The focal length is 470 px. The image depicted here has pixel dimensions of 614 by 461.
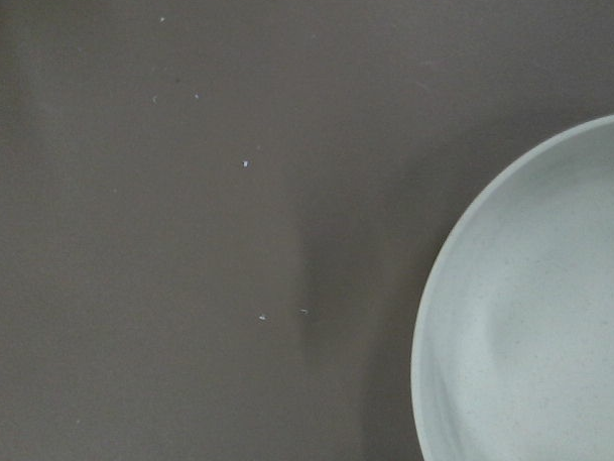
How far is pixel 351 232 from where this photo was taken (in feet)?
0.653

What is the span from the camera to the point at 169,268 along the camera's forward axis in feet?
0.646

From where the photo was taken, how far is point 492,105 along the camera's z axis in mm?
202

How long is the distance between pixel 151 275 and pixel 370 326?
0.311 ft

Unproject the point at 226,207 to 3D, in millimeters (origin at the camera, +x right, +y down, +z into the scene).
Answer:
(-34, -10, 198)

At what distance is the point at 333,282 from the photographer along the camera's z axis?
0.198 m

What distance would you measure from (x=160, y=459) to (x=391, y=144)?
165mm

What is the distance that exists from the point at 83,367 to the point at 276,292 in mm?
87

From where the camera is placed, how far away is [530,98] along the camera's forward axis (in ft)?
0.663

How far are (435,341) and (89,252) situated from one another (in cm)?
14.6

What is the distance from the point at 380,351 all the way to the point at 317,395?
0.033 m

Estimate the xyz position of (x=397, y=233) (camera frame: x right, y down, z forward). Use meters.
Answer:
(0.039, 0.001, 0.200)

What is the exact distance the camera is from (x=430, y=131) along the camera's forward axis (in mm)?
201

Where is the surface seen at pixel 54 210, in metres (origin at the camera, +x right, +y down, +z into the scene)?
(-0.106, -0.008, 0.197)

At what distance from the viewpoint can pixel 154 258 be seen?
0.197 metres

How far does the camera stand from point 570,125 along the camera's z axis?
202mm

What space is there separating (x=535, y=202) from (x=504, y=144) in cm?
2.8

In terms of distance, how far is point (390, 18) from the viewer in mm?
202
